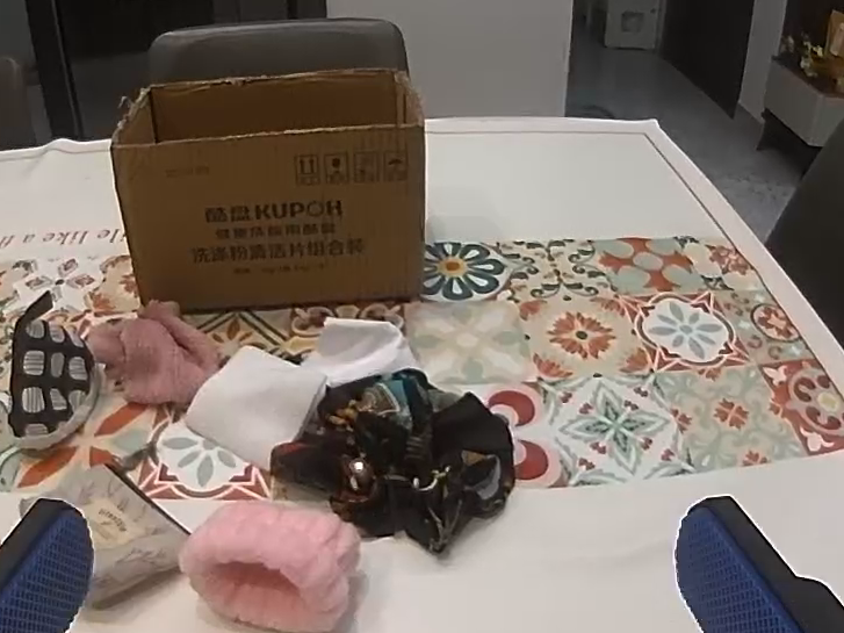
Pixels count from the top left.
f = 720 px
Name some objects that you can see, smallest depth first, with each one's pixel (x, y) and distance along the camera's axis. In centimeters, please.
- dusty pink sock: [156, 358]; 48.2 cm
- brown cardboard box: [303, 188]; 51.1 cm
- dark gray chair: [274, 48]; 92.5 cm

